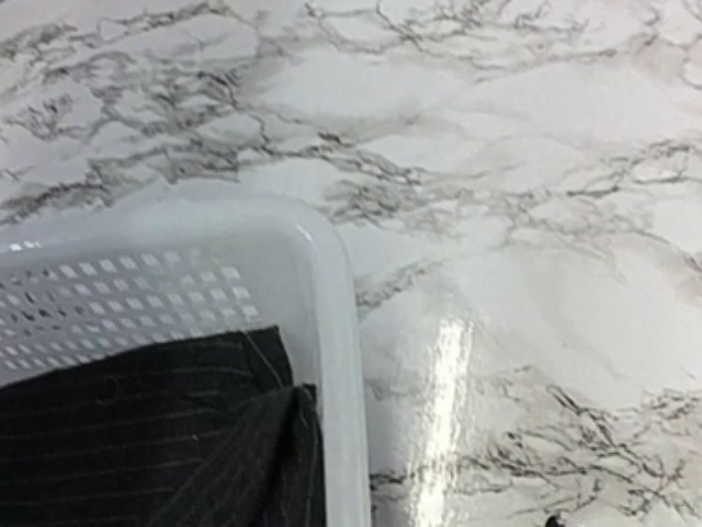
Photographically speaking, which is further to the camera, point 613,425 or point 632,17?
point 632,17

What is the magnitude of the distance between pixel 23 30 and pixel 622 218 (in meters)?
0.51

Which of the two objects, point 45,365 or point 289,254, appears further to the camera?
point 45,365

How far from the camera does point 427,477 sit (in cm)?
28.9

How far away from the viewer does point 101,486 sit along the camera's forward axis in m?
0.27

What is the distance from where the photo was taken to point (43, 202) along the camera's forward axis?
0.40 m

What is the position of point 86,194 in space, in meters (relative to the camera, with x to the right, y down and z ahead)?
(-0.175, -0.046, 0.399)

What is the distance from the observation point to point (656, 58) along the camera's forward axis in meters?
0.37

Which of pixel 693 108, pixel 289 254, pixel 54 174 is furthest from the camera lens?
pixel 54 174

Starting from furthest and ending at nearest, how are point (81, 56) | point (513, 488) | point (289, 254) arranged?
point (81, 56) > point (513, 488) > point (289, 254)

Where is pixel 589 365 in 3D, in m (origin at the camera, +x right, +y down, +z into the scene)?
(0.117, 0.049, 0.298)

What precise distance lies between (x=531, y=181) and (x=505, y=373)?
0.358 feet

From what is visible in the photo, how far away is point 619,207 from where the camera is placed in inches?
12.99

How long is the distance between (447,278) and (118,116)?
10.20 inches

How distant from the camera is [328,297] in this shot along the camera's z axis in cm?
22.1

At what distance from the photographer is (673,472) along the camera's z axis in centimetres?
26.8

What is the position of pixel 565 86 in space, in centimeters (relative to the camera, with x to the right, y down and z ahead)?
(13.3, -10.7, 36.9)

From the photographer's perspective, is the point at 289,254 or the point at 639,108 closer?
the point at 289,254

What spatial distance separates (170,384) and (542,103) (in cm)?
26.3

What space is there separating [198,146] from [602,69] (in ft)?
0.86

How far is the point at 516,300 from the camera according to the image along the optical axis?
31.9cm

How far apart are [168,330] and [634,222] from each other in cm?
24.6

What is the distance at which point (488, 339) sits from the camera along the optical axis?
313 millimetres
